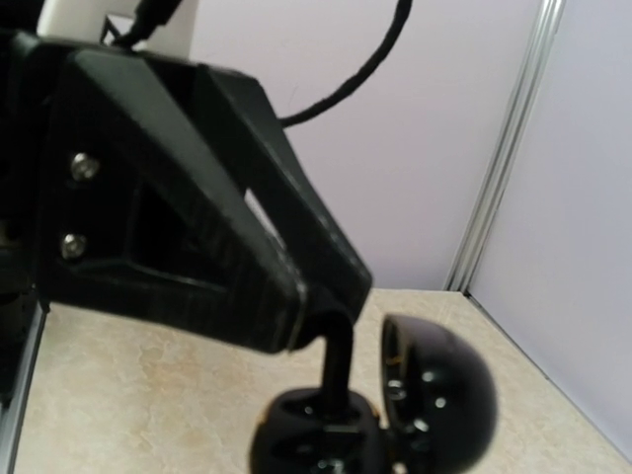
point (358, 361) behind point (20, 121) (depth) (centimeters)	55.4
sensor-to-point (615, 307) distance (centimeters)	66.1
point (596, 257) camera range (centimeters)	70.0
